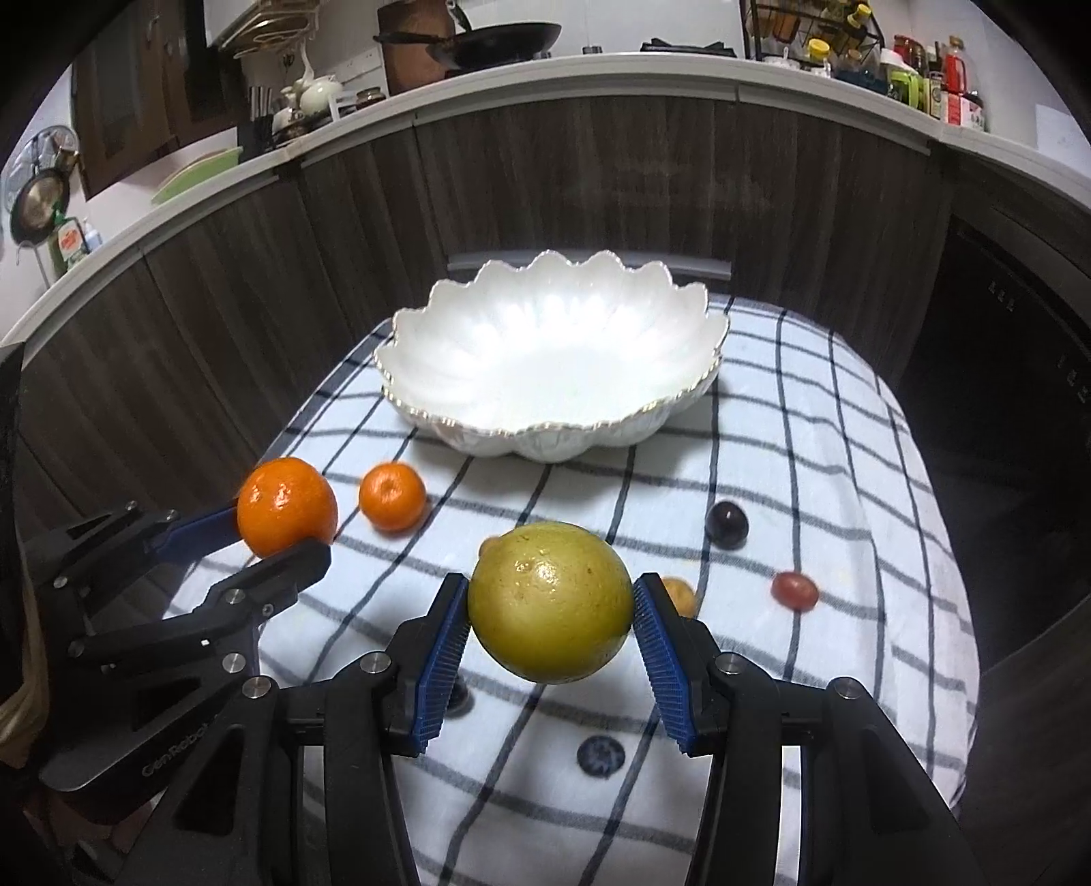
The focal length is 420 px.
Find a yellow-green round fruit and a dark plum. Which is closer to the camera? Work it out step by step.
Yellow-green round fruit: at (551, 600), depth ≈ 9.5 cm
Dark plum: at (726, 525), depth ≈ 22.7 cm
Depths: 9.5 < 22.7
Answer: yellow-green round fruit
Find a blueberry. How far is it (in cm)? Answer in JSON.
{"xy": [601, 756], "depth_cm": 15.5}
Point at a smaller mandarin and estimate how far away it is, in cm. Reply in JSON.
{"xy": [390, 495], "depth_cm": 25.6}
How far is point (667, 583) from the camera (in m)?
0.205
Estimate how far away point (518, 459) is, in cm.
30.8
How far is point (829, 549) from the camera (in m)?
0.218
